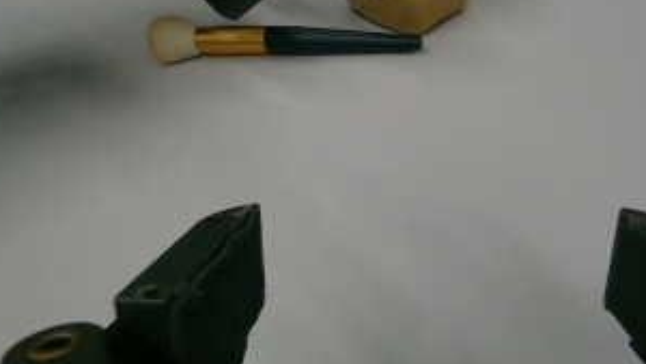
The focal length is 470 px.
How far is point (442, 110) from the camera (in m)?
0.254
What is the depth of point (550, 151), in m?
0.227
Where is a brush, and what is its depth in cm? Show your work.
Position in the image: (181, 39)
Endpoints: (149, 40), (420, 40)
Span in the image = 420 - 149 = 271 px
True span: about 17.3 cm
Distance from the camera = focal length * true span / span in the image = 470 * 17.3 / 271 = 30.0 cm
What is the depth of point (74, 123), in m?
0.281
